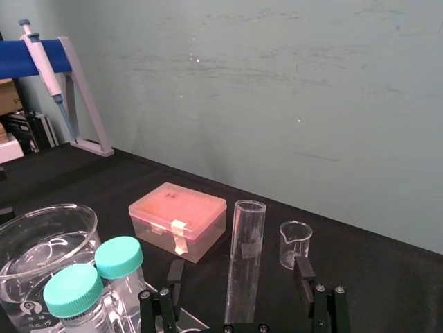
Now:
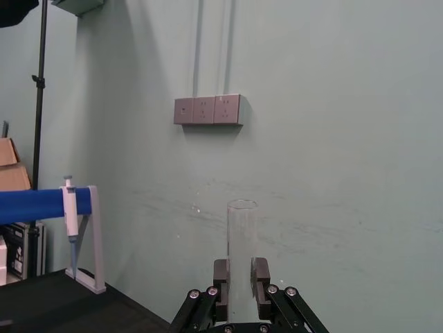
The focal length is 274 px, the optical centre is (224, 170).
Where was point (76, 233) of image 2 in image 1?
[59, 92]
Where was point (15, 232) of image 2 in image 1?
[21, 126]
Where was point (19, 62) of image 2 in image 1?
out of view
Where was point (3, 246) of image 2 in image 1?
[14, 141]
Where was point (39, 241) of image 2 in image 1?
[45, 129]
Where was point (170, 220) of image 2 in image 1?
[169, 80]
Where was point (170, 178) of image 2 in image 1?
[159, 28]
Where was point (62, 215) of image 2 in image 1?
[36, 73]
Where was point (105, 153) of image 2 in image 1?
[78, 15]
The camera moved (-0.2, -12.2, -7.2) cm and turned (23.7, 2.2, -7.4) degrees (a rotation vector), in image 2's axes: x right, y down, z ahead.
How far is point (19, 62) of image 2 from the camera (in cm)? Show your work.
In image 1: out of view, so can't triangulate
Depth by eye ≈ 186.9 cm
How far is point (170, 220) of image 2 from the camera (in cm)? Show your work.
In image 1: (169, 80)
Lens distortion: small
Without the rotation = (169, 80) rotated by (-23.7, -2.2, 7.4) degrees = (165, 189)
Disparity in y = 189 - 220 = -31 px
Pixels from centre = 189 - 170 = 19 px
Depth = (focal length · move down - pixels from centre · move ahead) / disparity = (274 · (-12.2) - 19 · (-7.2)) / (-31) = (-3342.8 - (-136.8)) / (-31) = -3206 / (-31) = 103.4 cm
